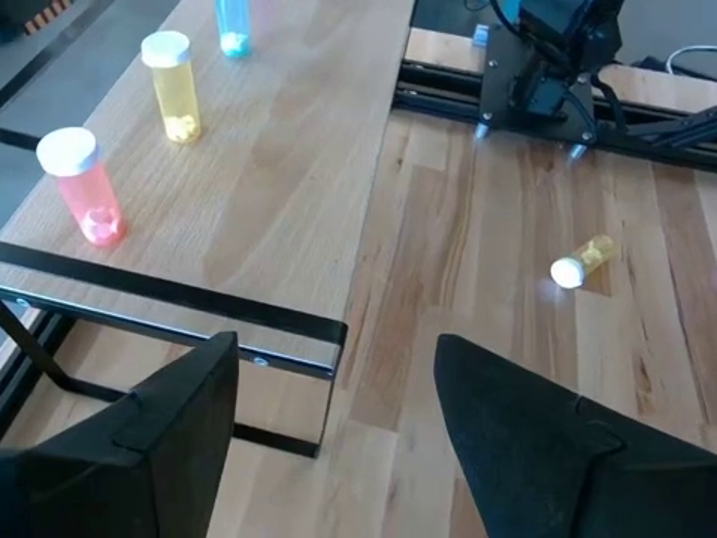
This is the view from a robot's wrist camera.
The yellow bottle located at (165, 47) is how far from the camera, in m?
0.272 m

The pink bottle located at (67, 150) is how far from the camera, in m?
0.221 m

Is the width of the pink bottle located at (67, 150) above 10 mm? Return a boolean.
true

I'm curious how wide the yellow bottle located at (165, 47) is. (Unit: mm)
23 mm

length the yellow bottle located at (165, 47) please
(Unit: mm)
64 mm

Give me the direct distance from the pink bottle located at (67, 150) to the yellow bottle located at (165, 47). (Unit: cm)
9.2 cm

